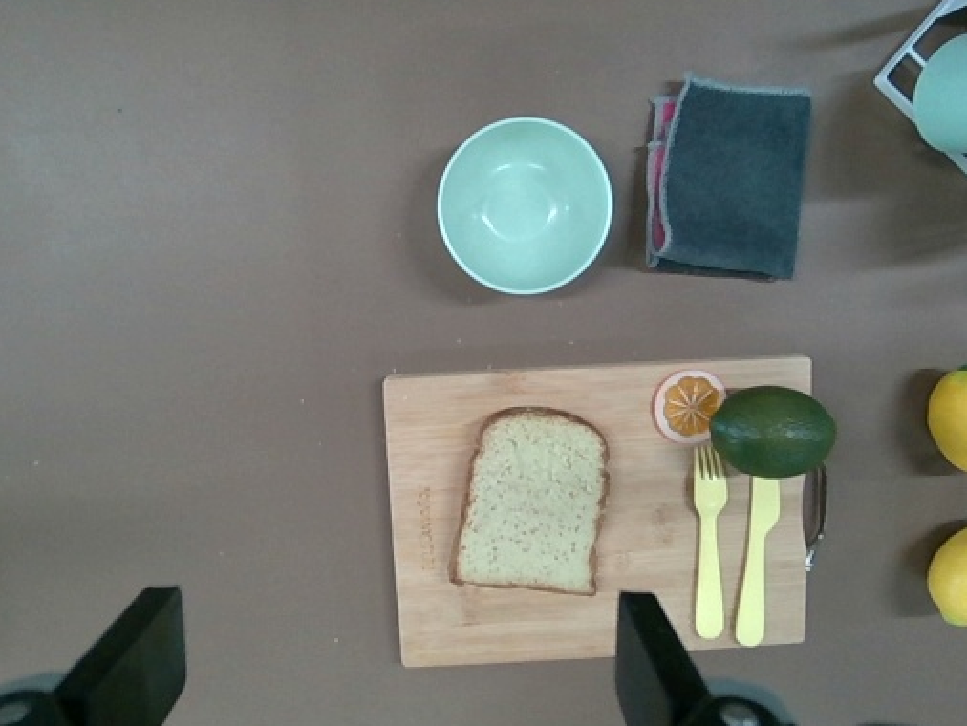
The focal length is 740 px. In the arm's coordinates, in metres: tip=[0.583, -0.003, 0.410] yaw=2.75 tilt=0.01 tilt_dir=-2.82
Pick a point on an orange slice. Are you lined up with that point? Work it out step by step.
Orange slice: at (690, 396)
Spot straight below the gripper: (433, 359)
Offset right in the image ≈ 0.197 m
Offset up in the image ≈ -0.031 m
Image right, in the arm's axes = (cos(yaw), sin(yaw)) = (cos(2.75), sin(2.75)) = (-0.924, 0.382)
Image up, in the arm's axes = (-sin(yaw), cos(yaw)) = (-0.382, -0.924)
Move = offset right × image right + offset up × image up = 0.197 × (-0.924, 0.382) + (-0.031) × (-0.382, -0.924) = (-0.170, 0.104) m
Goal = tip + move = (0.583, -0.003) + (-0.170, 0.104) = (0.413, 0.101) m
Distance to move = √((-0.170)² + 0.104²) = 0.199 m
Lined up (within 0.02 m)? 0.199 ≥ 0.02, so no
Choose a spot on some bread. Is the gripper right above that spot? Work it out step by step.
Bread: at (537, 472)
Spot straight below the gripper: (433, 359)
Offset right in the image ≈ 0.077 m
Offset up in the image ≈ -0.085 m
Image right, in the arm's axes = (cos(yaw), sin(yaw)) = (cos(2.75), sin(2.75)) = (-0.924, 0.382)
Image up, in the arm's axes = (-sin(yaw), cos(yaw)) = (-0.382, -0.924)
Move = offset right × image right + offset up × image up = 0.077 × (-0.924, 0.382) + (-0.085) × (-0.382, -0.924) = (-0.039, 0.108) m
Goal = tip + move = (0.583, -0.003) + (-0.039, 0.108) = (0.544, 0.105) m
Distance to move = √((-0.039)² + 0.108²) = 0.115 m
Lined up (within 0.02 m)? 0.115 ≥ 0.02, so no
